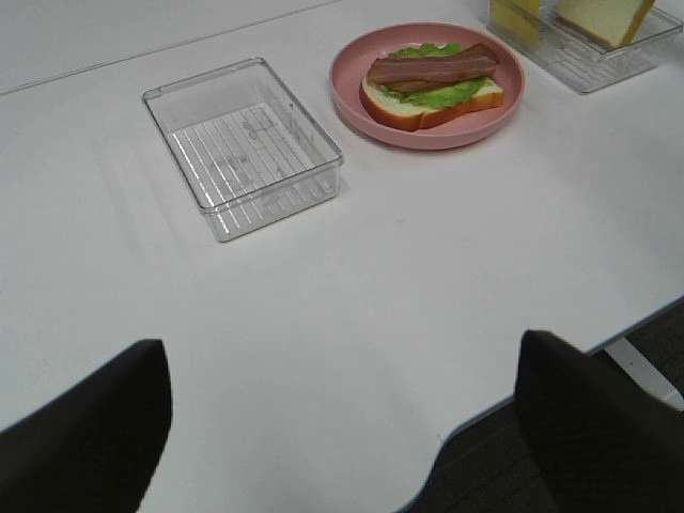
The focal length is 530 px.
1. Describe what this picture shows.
Two dark gripper fingers reach over a white table that holds an open sandwich on a pink plate and two clear containers, one of them empty and the other holding food.
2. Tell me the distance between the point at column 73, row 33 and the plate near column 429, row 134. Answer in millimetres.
499
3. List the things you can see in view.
A pink plate with bread, lettuce and bacon, an empty clear container, another clear container with a slice of bread and something yellow, a white table, and two dark gripper fingers.
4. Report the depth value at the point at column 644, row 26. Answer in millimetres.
630
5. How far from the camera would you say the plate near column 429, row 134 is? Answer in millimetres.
547
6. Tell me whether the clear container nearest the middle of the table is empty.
Yes, it's empty.
